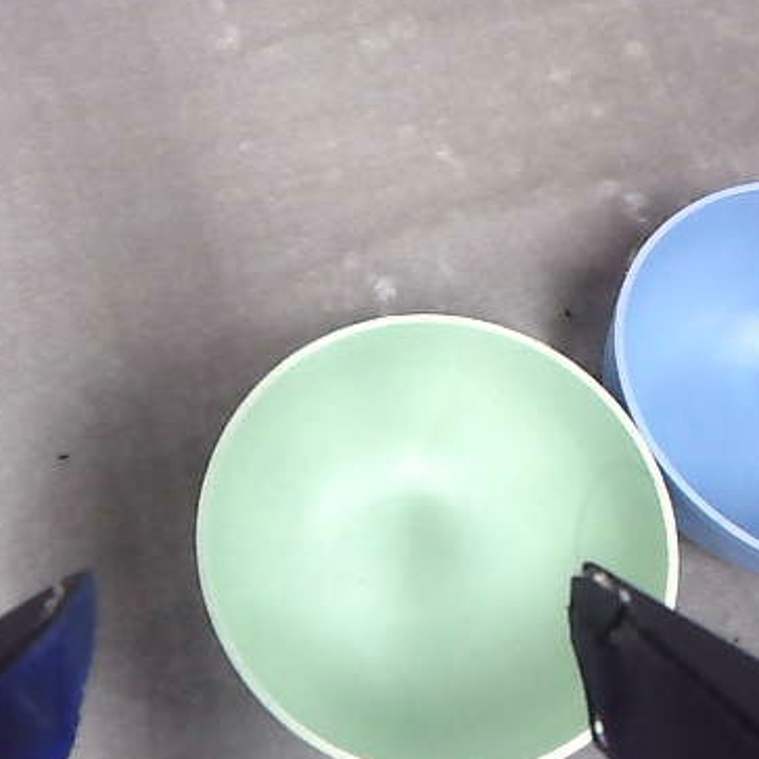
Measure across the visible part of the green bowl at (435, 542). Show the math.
Real span ≈ 15.2 cm
Edge pixels: (307, 744), (552, 349)
Span in the image = √((552 - 307)² + (744 - 349)²) = 465 px
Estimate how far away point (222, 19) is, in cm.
48.1
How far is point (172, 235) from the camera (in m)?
0.43
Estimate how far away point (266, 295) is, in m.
0.42
